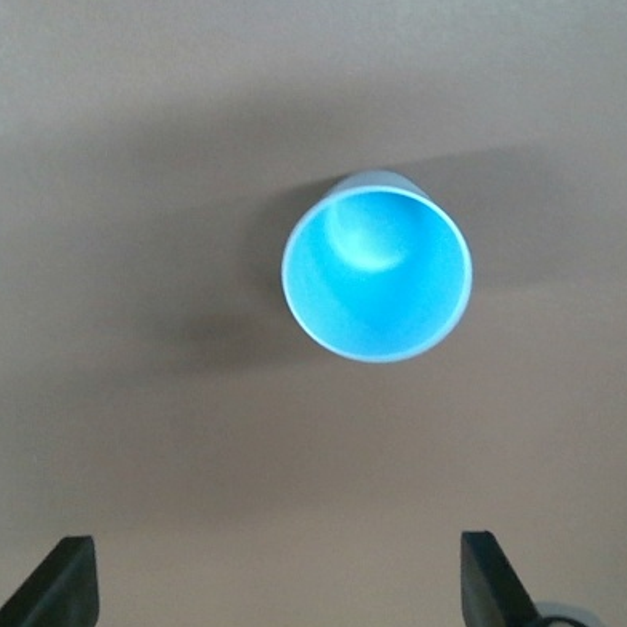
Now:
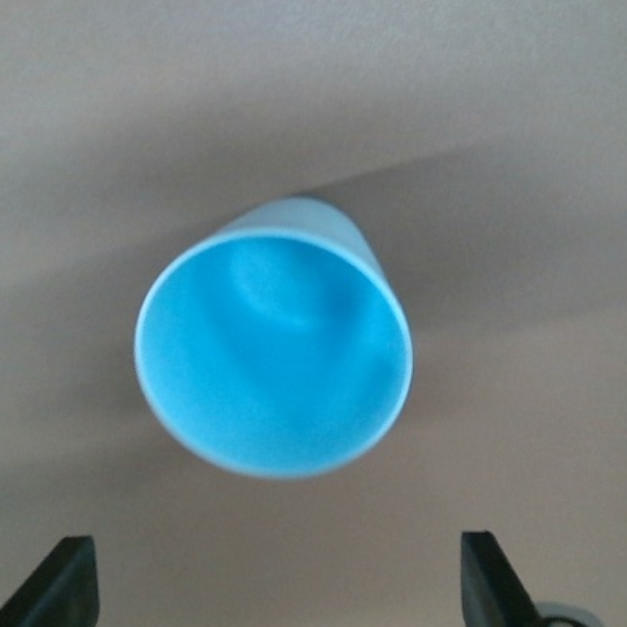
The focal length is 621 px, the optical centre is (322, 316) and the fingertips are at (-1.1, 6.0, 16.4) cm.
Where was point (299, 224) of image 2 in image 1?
[402, 185]
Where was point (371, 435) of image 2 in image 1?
[427, 339]
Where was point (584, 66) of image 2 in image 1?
[599, 90]
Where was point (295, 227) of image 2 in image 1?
[400, 187]
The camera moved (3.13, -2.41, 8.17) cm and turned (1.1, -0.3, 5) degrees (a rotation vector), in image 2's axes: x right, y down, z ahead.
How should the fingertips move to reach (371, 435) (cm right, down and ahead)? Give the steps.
Same point in image 1: (427, 339)
Lens distortion: small
Without the rotation = (427, 339) rotated by (-1.1, 0.3, -5) degrees = (433, 342)
Disparity in y = 342 − 435 = -93 px
Pixels from centre = 342 − 316 = 26 px
Depth = (focal length × move down − pixels from centre × move ahead) ÷ disparity = (621 × (-2.41) − 26 × 8.17) ÷ (-93) = (-1496.61 − 212.42) ÷ (-93) = -1709.03 ÷ (-93) = 18.4 cm
Right of the camera = (x − centre x) × depth ÷ focal length = (371 − 322) × 18.4 ÷ 621 = 1.5 cm
Down from the camera = (y − centre y) × depth ÷ focal length = (435 − 316) × 18.4 ÷ 621 = 3.5 cm
From the fingertips = (right, down, depth) − fingertips = (1.5, 3.5, 18.4) − (-1.1, 6.0, 16.4) = (2.6, -2.5, 2.0) cm
Between the fingers? no
